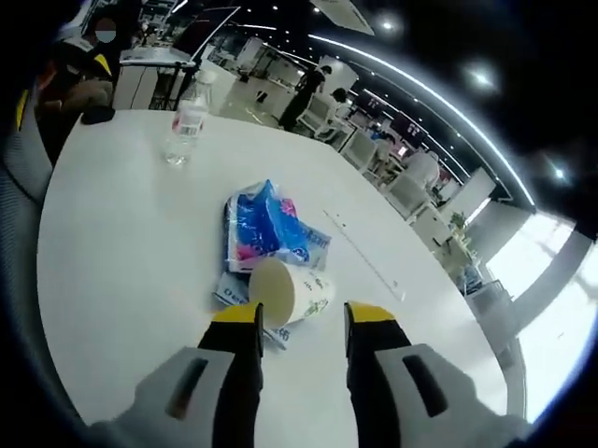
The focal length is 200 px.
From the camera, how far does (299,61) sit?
4.57 m

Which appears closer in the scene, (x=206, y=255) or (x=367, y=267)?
(x=206, y=255)

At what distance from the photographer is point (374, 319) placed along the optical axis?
0.08 meters

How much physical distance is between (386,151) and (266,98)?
3567 mm

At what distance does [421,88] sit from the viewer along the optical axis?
10.674ft

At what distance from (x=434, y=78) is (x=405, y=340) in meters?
4.33

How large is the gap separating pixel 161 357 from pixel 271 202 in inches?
9.50

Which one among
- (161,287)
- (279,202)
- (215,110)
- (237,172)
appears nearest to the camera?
(161,287)

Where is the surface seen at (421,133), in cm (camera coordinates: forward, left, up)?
(246.2, -186.7, 136.2)

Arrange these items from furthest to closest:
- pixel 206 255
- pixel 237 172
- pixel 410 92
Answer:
pixel 410 92 → pixel 237 172 → pixel 206 255

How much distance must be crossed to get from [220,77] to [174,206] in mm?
1930

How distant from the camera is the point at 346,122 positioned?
130.94 inches

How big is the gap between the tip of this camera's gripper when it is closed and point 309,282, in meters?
0.06

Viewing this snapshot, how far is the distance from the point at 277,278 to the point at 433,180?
2.58 meters

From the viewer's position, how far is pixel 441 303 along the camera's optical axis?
516 millimetres

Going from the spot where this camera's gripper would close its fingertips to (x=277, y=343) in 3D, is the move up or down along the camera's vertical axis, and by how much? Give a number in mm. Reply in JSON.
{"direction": "down", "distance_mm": 81}

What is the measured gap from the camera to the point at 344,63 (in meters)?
4.23

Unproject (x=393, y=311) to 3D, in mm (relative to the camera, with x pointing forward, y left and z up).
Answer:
(356, -194, -194)

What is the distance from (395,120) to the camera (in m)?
2.68

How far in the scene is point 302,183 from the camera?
52.9 centimetres

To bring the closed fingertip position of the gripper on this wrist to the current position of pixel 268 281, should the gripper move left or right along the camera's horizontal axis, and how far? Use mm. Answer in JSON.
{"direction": "left", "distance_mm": 44}

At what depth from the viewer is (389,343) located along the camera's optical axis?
0.203 ft

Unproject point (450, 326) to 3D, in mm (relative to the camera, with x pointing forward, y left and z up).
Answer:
(450, -499, -358)

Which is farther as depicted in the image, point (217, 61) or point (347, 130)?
point (217, 61)

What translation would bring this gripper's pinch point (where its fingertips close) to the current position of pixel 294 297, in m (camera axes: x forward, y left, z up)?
(0.035, 0.018, -0.012)

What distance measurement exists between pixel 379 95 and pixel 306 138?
5.62 meters

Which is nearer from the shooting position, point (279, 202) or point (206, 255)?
point (206, 255)
